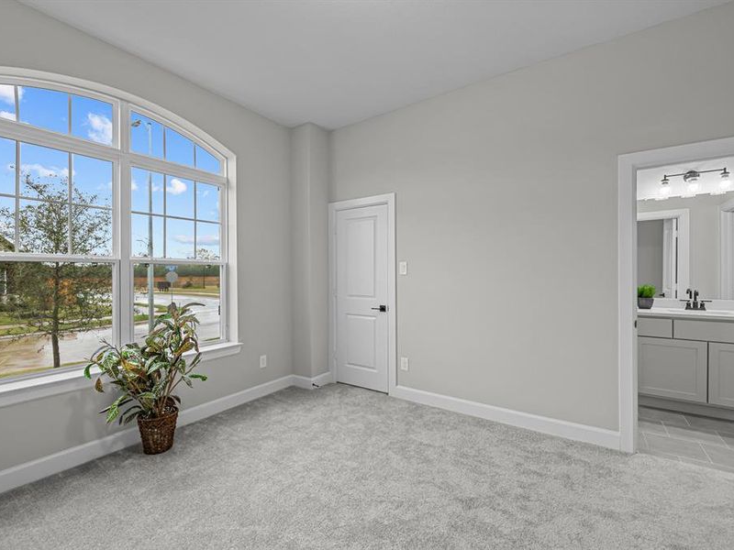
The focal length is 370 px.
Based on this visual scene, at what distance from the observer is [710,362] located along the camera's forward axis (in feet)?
10.4

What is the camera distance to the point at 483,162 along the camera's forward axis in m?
3.20

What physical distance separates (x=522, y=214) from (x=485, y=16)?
1425 millimetres

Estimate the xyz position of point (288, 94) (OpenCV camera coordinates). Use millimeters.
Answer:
(-724, -1661, 3384)

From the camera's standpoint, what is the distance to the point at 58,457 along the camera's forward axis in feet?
7.59

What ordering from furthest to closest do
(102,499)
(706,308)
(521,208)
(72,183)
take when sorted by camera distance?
(706,308)
(521,208)
(72,183)
(102,499)

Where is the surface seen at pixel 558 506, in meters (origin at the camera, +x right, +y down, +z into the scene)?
(1.02, 1.23, 1.97)

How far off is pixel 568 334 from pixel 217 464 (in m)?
2.66

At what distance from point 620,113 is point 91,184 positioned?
12.4 feet

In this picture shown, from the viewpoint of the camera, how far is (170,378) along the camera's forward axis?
8.43ft

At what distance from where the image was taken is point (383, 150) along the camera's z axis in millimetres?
3799

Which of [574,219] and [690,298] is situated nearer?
[574,219]

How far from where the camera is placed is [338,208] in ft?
13.7

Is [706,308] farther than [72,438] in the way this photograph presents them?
Yes

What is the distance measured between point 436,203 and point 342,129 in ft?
4.89

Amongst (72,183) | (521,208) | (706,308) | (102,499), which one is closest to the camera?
(102,499)

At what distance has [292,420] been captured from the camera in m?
3.14

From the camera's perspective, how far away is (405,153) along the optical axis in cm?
365

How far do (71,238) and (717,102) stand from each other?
14.1 feet

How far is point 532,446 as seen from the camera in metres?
2.65

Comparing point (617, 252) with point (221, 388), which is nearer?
point (617, 252)

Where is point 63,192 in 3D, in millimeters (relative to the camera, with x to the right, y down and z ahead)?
(-2035, -551, 2450)

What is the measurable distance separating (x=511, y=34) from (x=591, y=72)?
68 cm
